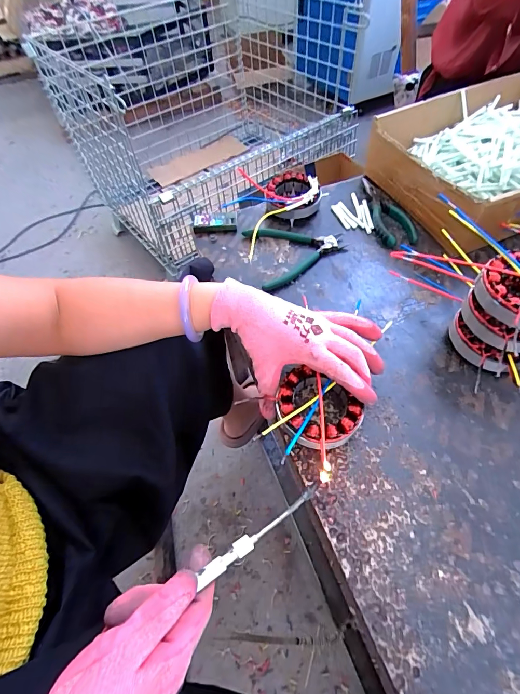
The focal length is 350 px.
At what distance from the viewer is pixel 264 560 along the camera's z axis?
771mm

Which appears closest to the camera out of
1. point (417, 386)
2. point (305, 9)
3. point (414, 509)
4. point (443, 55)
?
point (414, 509)

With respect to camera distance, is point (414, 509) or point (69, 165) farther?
point (69, 165)

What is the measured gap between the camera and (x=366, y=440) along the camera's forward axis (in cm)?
35.7

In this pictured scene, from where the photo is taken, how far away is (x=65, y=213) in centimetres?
157.9

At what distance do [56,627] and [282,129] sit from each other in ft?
6.070

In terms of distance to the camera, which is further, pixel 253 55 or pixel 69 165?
pixel 69 165

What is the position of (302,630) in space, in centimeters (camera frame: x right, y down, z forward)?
(8.7, 57.5, 71.2)

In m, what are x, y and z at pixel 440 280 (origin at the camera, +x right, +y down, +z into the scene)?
(0.239, -0.089, 0.465)

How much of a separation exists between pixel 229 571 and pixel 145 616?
0.626 meters

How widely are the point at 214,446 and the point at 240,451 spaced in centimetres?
7.2

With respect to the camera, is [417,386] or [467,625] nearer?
[467,625]

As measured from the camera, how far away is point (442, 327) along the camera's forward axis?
428mm

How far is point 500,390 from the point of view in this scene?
1.252 ft

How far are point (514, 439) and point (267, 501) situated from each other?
620 mm

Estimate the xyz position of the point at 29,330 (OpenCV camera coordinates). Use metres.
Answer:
(-0.229, -0.016, 0.349)

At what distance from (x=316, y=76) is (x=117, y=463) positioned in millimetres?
1433

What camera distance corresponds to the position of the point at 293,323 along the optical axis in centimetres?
33.8

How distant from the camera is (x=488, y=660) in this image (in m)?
0.261

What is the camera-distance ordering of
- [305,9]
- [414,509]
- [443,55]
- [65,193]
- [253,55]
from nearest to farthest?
1. [414,509]
2. [443,55]
3. [305,9]
4. [253,55]
5. [65,193]

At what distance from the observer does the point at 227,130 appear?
1.635 metres

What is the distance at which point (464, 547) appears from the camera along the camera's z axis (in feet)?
0.991

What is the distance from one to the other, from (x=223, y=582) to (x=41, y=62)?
1.492 meters
